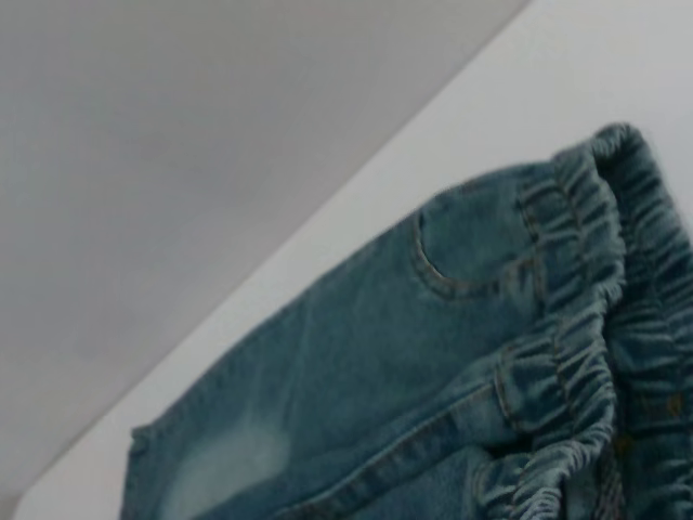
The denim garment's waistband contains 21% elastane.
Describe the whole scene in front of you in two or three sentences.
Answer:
A pair of blue denim bottoms with a gathered, elasticated waistband lies on a plain white surface. A curved stitched front pocket and a faded patch can be seen on the denim. A plain greyish area fills the upper left, beyond the edge of the white surface.
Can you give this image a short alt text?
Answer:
Blue denim bottoms on a white surface
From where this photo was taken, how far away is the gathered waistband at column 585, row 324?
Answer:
241 mm
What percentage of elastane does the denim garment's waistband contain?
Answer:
21%
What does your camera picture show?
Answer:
It shows a blue denim garment with a gathered waist lying on a white surface.
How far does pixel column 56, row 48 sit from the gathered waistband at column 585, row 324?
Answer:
337 mm
